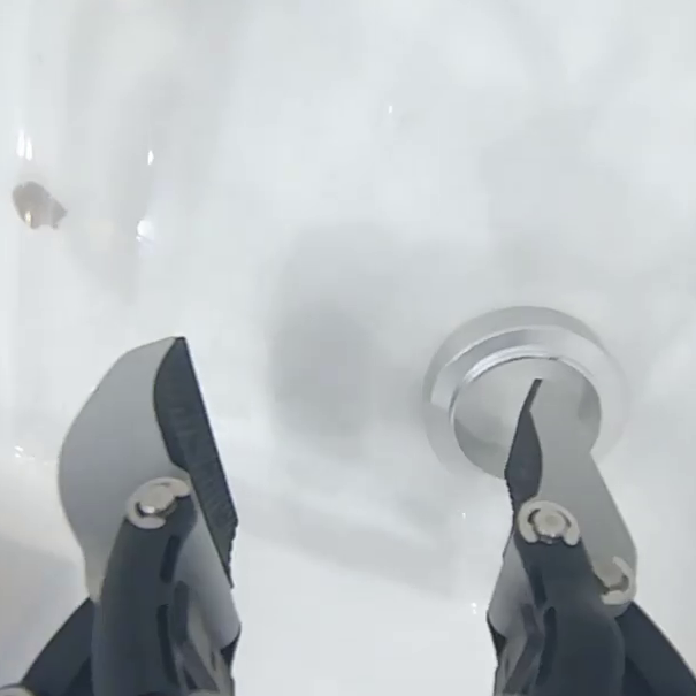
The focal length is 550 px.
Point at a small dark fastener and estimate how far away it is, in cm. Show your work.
Pixel: (38, 204)
Edge pixels: (15, 185), (57, 227)
Apparent size = √((57 - 15)² + (227 - 185)²) = 59 px
Physical size ≈ 1.4 cm
Distance from the camera = focal length · physical size / apparent size = 550 · 1.4 / 59 = 13.1 cm
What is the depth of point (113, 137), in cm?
12.3
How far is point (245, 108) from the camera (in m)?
0.118
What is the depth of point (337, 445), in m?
0.161
